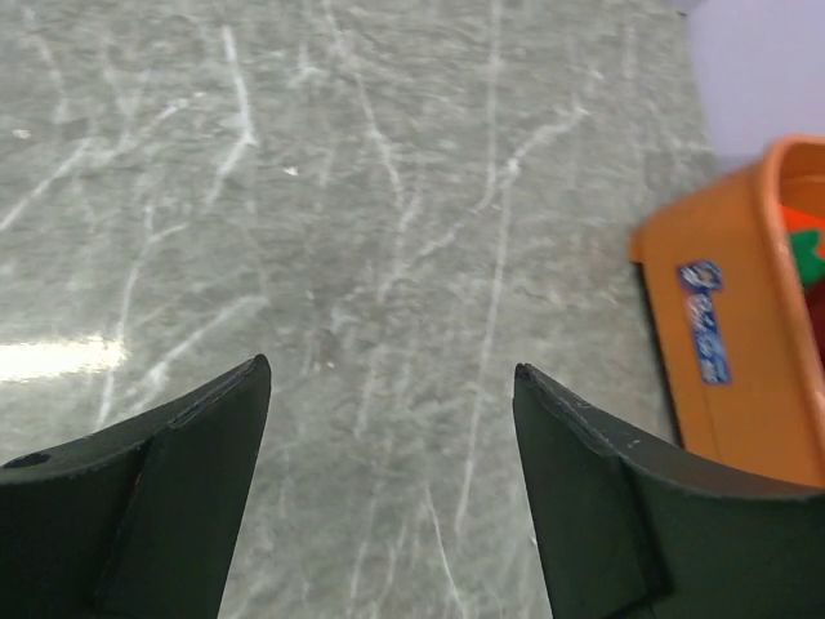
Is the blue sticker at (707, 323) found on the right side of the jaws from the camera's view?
Yes
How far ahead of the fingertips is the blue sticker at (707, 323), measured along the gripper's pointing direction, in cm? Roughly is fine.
Around 23 centimeters
